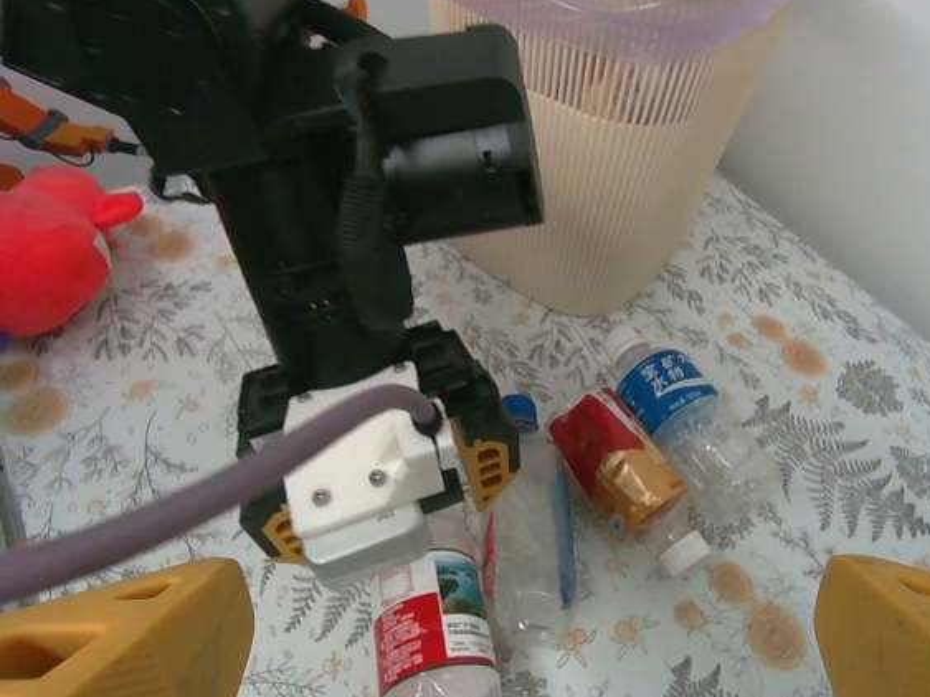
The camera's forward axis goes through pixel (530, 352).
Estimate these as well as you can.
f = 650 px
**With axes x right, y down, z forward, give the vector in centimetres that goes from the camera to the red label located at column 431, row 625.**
(-5.0, 14.0, 33.2)

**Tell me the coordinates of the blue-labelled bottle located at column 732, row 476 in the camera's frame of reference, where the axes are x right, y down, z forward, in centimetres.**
(13.5, 8.3, 43.3)

